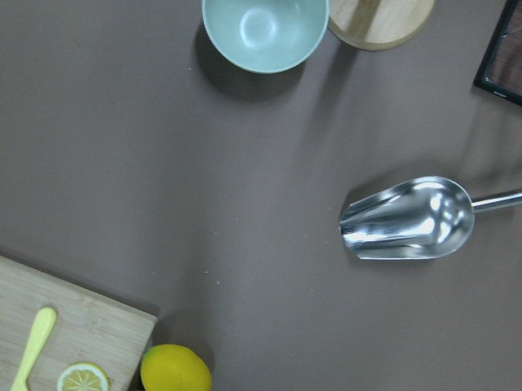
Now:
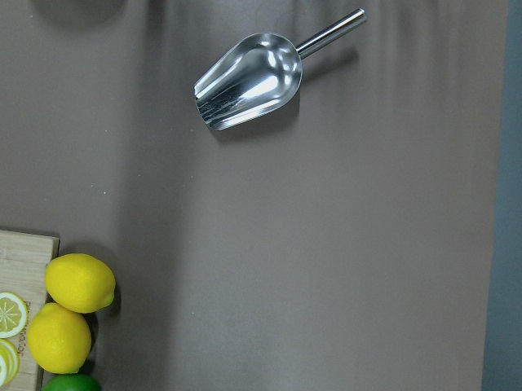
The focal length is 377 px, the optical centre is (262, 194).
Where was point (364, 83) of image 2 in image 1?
[509, 244]
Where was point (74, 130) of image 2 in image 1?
[203, 209]
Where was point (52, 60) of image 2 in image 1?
[200, 126]
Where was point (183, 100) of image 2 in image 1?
[325, 210]
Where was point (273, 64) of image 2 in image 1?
[435, 207]
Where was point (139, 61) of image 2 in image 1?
[292, 155]
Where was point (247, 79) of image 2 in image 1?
[402, 214]
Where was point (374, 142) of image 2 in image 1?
[499, 306]
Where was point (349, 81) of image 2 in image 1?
[496, 237]
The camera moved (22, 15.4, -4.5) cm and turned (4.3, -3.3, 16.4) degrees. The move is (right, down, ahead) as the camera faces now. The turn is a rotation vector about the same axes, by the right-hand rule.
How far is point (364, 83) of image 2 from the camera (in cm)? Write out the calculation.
Match in image 1: (509, 244)
Lens distortion: small
With the camera's turn undone = (509, 244) rotated by (-4.3, 3.3, -16.4) degrees = (551, 197)
Disparity in x = 551 - 364 = 187 px
Pixels from centre = 551 - 262 = 289 px
Depth = (focal length · move right - pixels from centre · move ahead) / disparity = (377 · 22 - 289 · (-4.5)) / 187 = (8294 - (-1300.5)) / 187 = 9594.5 / 187 = 51.3 cm
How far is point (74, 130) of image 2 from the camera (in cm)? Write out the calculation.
Match in image 1: (203, 209)
Lens distortion: small
With the camera's turn undone = (203, 209) rotated by (-4.3, 3.3, -16.4) degrees = (235, 250)
Disparity in x = 235 - 74 = 161 px
Pixels from centre = 235 - 262 = -27 px
Depth = (focal length · move right - pixels from centre · move ahead) / disparity = (377 · 22 - (-27) · (-4.5)) / 161 = (8294 - 121.5) / 161 = 8172.5 / 161 = 50.8 cm
